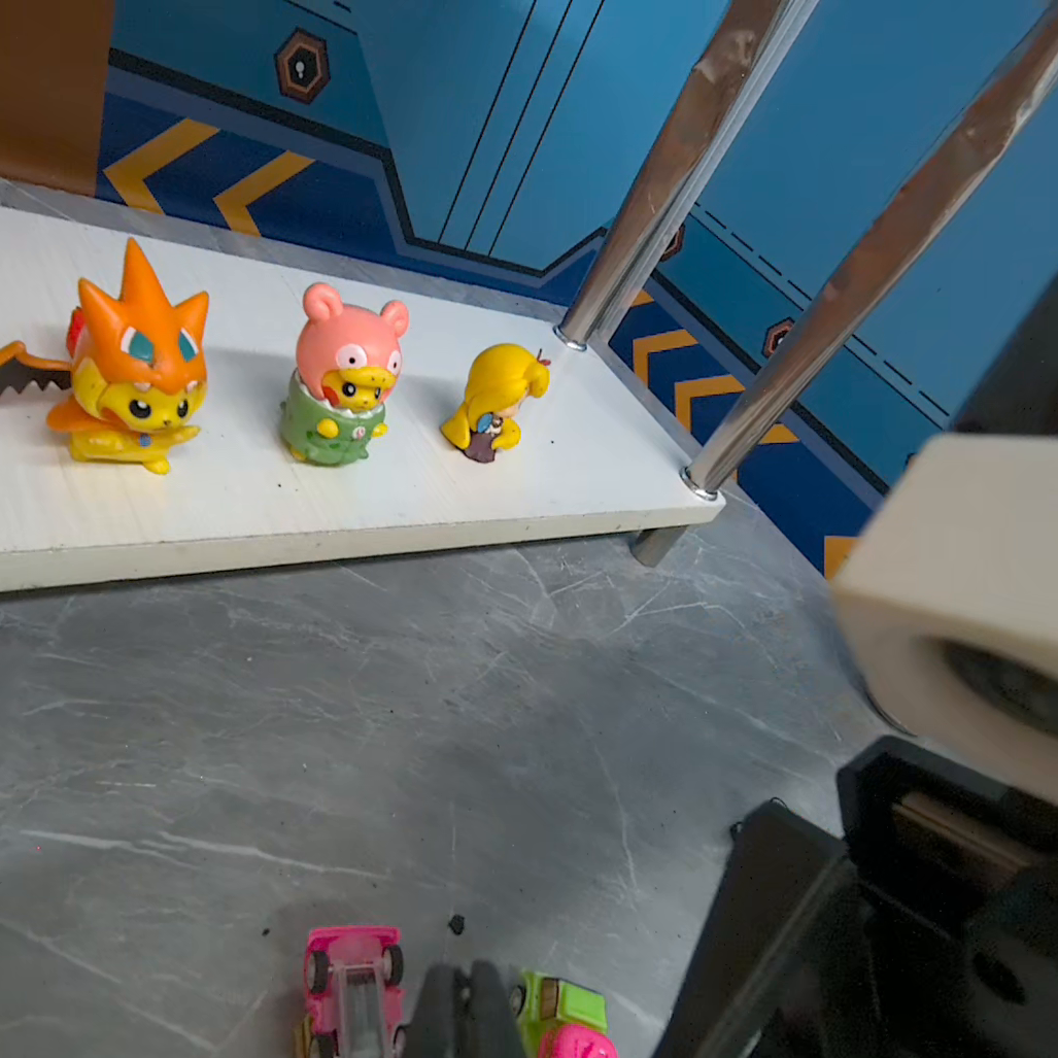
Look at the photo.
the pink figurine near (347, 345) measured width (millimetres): 38
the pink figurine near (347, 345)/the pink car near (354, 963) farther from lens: pink figurine
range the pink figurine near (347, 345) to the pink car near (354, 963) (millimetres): 199
